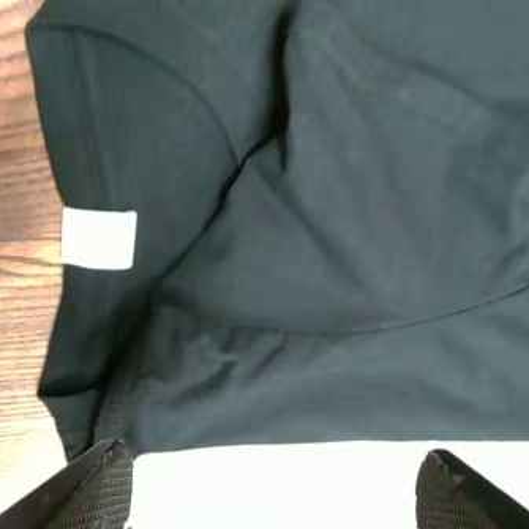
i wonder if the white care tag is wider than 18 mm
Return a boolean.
True
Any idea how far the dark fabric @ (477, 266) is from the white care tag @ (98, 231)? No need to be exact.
198 mm
